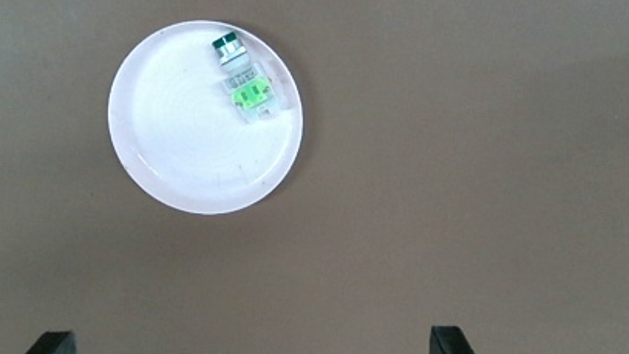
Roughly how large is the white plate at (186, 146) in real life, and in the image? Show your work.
Actual span ≈ 18.5 cm
Opposite edges: (108, 118), (302, 118)
Apparent span = 302 - 108 = 194 px
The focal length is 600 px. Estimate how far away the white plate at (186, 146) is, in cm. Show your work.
Depth = focal length × actual span / apparent span = 600 × 18.5 / 194 = 57.2 cm
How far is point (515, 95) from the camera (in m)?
0.55
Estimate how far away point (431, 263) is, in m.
0.59
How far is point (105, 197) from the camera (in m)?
0.60
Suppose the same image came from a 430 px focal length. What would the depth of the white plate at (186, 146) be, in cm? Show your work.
Depth = focal length × actual span / apparent span = 430 × 18.5 / 194 = 41.0 cm
